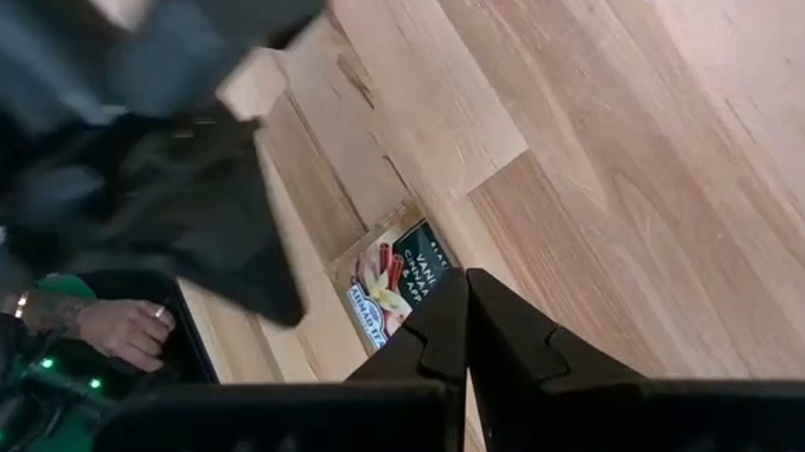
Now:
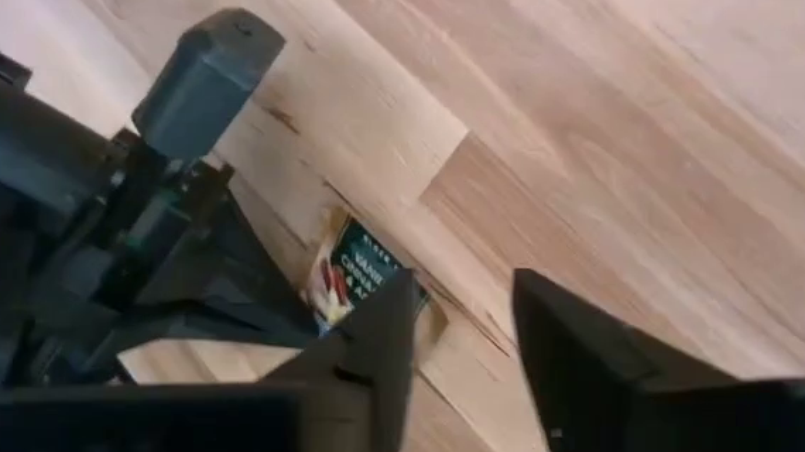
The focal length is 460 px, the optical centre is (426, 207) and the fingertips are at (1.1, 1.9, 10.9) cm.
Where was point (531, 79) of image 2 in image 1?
[597, 118]
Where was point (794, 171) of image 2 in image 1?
out of view
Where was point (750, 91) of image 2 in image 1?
[797, 183]
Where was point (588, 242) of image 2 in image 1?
[609, 275]
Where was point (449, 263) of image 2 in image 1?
[480, 262]
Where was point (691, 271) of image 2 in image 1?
[696, 329]
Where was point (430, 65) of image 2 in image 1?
[506, 77]
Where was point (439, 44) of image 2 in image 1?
[521, 61]
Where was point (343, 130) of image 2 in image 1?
[414, 114]
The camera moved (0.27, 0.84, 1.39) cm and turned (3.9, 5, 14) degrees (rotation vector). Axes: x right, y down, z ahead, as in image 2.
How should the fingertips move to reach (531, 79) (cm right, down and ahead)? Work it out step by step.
Match in image 1: (597, 118)
Lens distortion: small
With the camera's turn undone = (597, 118) rotated by (-3.9, -5, -14) degrees = (530, 119)
Disparity in y = 119 − 79 = 40 px
Pixels from centre = 119 − 207 = -88 px
Depth = (focal length × move down − pixels from centre × move ahead) ÷ disparity = (460 × 0.84 − (-88) × 1.39) ÷ 40 = (386.4 − (-122.32)) ÷ 40 = 508.72 ÷ 40 = 12.7 cm
Right of the camera = (x − centre x) × depth ÷ focal length = (531 − 426) × 12.7 ÷ 460 = 2.9 cm
Down from the camera = (y − centre y) × depth ÷ focal length = (79 − 207) × 12.7 ÷ 460 = -3.5 cm
From the fingertips = (right, down, depth) − fingertips = (2.9, -3.5, 12.7) − (1.1, 1.9, 10.9) = (1.8, -5.4, 1.8) cm
Would closing now pinch that exact spot? no
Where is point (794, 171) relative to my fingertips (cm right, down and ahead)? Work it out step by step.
Match in image 1: out of view, so can't triangulate
Depth ≈ 10.3 cm
Right of the camera ≈ 8.4 cm
Down from the camera ≈ -0.8 cm
From the fingertips = (right, down, depth) − fingertips = (8.4, -0.8, 10.3) − (1.1, 1.9, 10.9) = (7.3, -2.7, -0.6) cm
Would closing now pinch that exact spot? no
